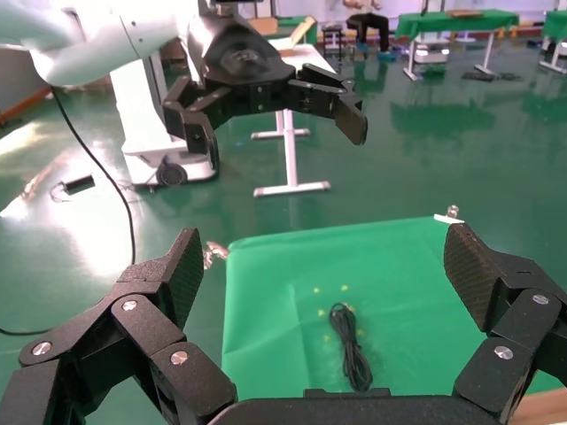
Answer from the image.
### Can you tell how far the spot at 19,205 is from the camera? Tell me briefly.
In this image, the depth of the spot at 19,205 is roughly 2.13 m.

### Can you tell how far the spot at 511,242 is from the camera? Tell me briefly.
In this image, the depth of the spot at 511,242 is roughly 1.63 m.

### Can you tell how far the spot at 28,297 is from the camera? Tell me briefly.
In this image, the depth of the spot at 28,297 is roughly 1.53 m.

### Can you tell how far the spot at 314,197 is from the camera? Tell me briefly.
In this image, the depth of the spot at 314,197 is roughly 2.02 m.

